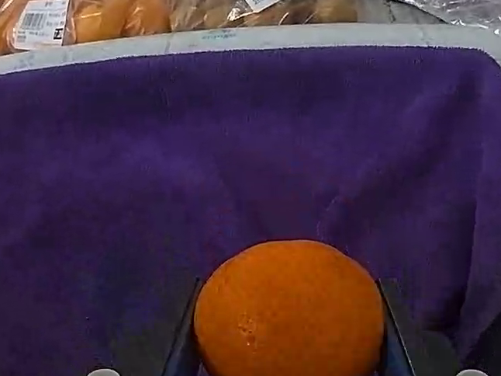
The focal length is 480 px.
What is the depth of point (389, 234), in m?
0.162
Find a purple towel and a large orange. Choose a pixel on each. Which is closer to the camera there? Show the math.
Purple towel: pixel (43, 205), depth ≈ 19.3 cm
Large orange: pixel (288, 318), depth ≈ 8.9 cm
Depths: 8.9 < 19.3
Closer to the camera: large orange
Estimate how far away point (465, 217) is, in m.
0.157
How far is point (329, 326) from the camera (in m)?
0.088
